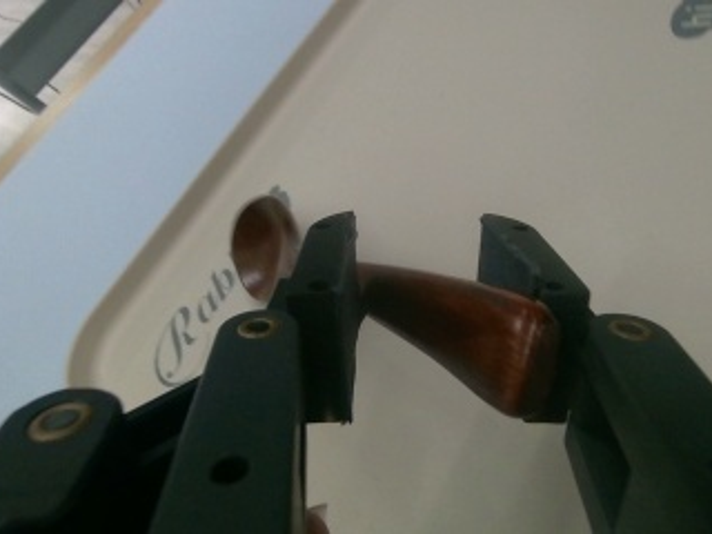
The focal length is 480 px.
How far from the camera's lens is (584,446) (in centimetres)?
7.6

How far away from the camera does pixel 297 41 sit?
0.295 meters

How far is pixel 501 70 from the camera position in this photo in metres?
0.207

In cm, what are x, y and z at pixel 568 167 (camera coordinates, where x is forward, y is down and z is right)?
(17.0, -3.6, 7.7)

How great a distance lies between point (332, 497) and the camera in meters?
0.153

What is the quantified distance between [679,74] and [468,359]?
0.505ft

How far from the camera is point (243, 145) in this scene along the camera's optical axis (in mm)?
257

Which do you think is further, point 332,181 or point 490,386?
point 332,181

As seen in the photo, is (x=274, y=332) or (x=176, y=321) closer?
(x=274, y=332)

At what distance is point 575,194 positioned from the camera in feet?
0.537

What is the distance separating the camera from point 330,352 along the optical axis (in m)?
0.086

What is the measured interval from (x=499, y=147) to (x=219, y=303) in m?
0.135

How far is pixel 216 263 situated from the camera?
0.744 feet

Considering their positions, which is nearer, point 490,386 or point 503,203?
point 490,386

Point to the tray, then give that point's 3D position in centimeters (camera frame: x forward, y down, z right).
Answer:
(693, 201), at (14.5, -2.1, 10.6)

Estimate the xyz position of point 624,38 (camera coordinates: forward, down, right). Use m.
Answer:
(0.186, -0.092, 0.108)

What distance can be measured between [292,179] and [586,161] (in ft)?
0.425

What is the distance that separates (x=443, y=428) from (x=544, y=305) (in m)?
0.080
